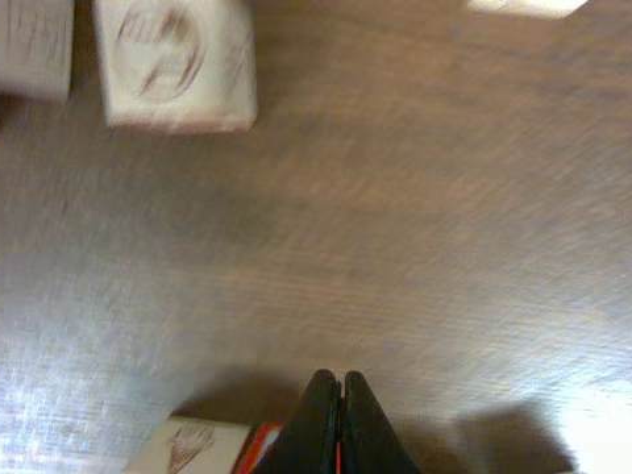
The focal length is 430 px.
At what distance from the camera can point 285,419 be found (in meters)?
0.140

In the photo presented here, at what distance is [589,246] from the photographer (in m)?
0.120

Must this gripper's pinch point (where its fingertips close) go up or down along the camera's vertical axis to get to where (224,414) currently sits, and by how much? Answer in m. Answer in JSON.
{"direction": "down", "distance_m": 0.024}

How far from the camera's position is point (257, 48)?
0.122m

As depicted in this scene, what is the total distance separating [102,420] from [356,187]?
116 mm

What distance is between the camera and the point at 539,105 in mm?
116

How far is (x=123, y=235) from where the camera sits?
13.5 centimetres

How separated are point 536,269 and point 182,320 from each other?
11.0cm

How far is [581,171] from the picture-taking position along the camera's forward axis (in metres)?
0.117

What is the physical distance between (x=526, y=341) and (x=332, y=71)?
0.099 m

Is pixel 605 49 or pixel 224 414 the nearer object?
pixel 605 49

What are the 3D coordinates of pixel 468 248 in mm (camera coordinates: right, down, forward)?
(45, 3, 124)

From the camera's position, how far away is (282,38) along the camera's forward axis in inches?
4.74

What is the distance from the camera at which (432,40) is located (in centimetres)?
11.6

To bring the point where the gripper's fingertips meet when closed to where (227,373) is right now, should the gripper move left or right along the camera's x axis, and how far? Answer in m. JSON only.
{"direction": "left", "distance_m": 0.033}

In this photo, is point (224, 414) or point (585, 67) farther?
point (224, 414)

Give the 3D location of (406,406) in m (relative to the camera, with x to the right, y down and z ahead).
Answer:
(0.029, 0.054, 0.134)

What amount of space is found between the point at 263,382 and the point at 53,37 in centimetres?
11.8

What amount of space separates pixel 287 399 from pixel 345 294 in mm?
40

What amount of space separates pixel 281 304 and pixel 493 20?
10.2cm

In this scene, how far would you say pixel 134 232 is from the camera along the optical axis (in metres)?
0.135

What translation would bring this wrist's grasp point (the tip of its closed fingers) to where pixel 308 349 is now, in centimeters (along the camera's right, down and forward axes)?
(-0.7, 0.1, 4.0)

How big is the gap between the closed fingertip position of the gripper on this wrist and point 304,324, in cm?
4.0

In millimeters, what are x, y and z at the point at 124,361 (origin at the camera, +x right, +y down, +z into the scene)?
(-62, 41, 143)
